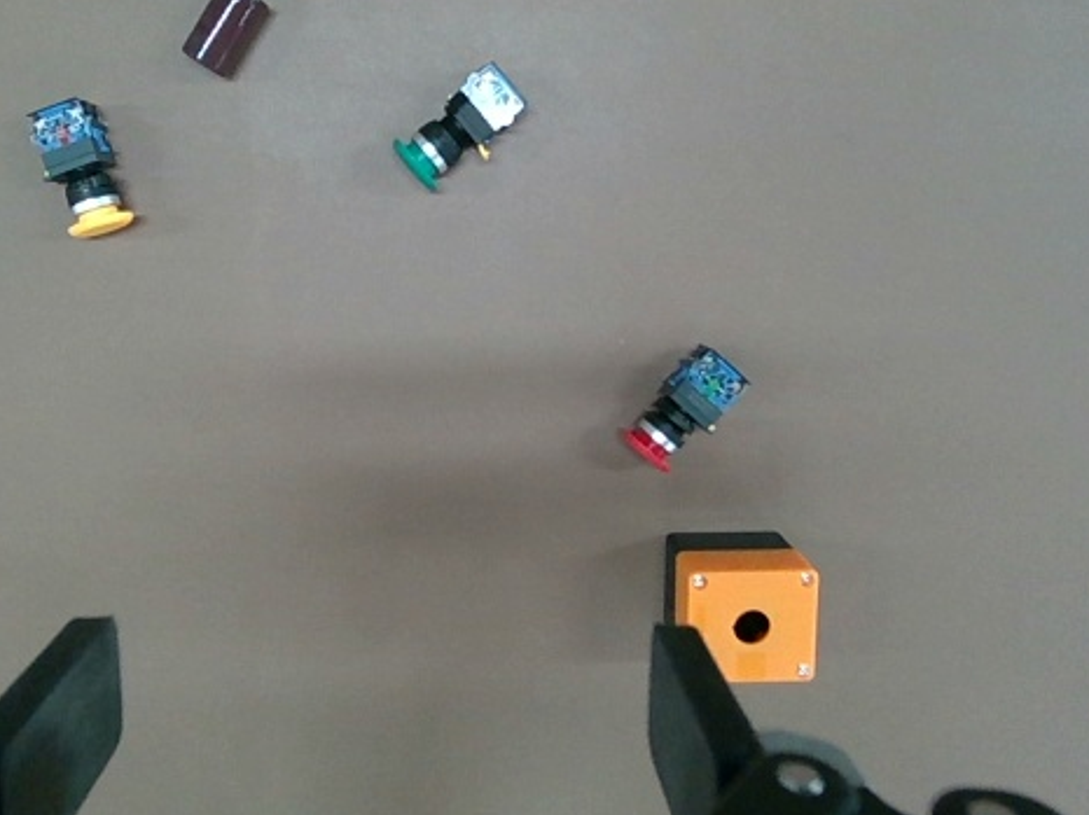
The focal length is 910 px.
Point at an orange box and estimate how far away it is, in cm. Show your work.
Location: (744, 589)
Opposite edges: (667, 607), (816, 607)
Apparent size = 816 − 667 = 149 px
Physical size ≈ 8.8 cm
Depth = focal length × physical size ÷ apparent size = 910 × 8.8 ÷ 149 = 53.7 cm
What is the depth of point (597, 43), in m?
0.552
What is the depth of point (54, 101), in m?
0.562
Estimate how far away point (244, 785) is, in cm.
62.5
